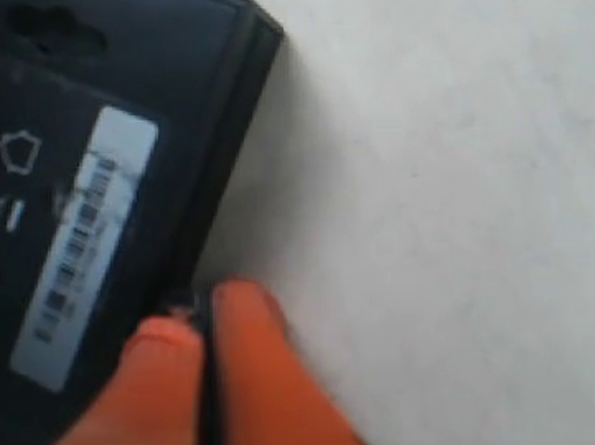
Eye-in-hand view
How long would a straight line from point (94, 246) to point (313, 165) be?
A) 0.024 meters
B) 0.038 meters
B)
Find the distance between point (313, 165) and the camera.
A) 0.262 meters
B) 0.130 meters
B)
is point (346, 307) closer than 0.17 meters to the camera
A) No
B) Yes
B)
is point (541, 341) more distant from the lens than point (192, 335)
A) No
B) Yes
B)
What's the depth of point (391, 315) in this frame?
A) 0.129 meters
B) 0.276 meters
A)
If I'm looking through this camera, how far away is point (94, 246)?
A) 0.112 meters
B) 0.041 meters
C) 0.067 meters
A)
